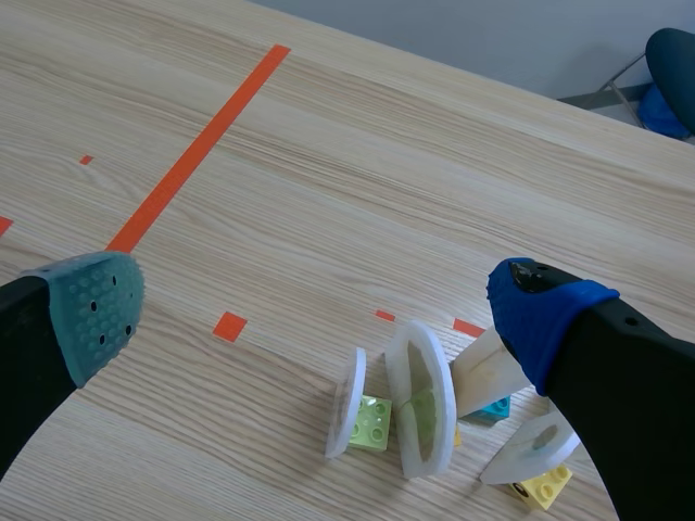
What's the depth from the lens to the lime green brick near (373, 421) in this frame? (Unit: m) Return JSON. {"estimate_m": 0.288}
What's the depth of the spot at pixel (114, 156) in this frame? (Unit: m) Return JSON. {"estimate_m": 0.391}
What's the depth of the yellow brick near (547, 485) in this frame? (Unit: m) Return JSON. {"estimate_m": 0.273}
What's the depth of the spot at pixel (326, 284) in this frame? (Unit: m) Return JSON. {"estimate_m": 0.349}
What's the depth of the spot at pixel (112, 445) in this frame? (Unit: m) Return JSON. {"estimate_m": 0.276}
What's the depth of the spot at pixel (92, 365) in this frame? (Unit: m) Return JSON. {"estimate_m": 0.096}
